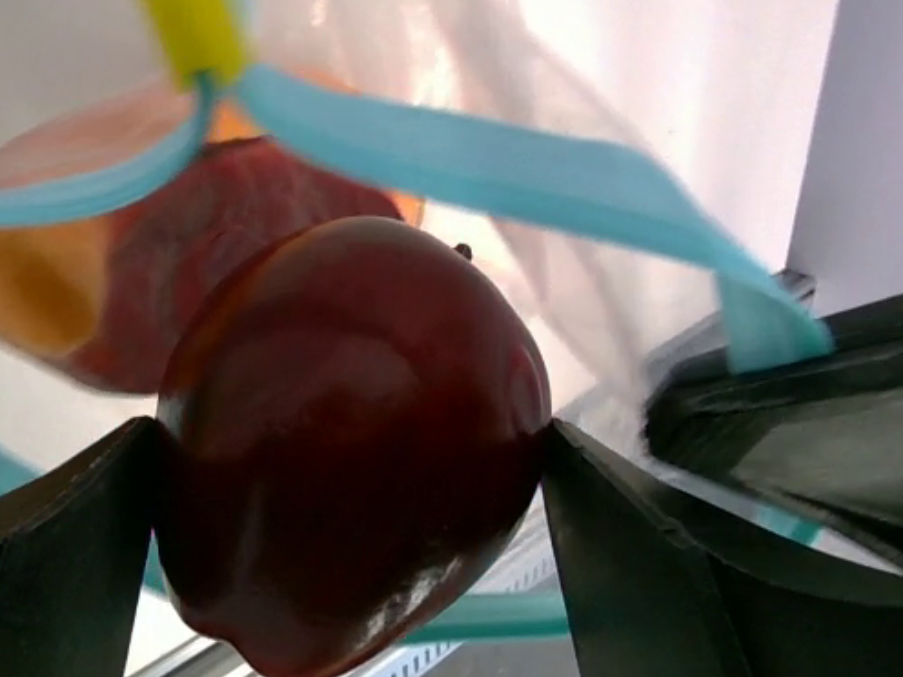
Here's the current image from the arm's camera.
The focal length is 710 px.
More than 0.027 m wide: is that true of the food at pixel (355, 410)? Yes.
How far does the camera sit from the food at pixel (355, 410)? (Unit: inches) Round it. 4
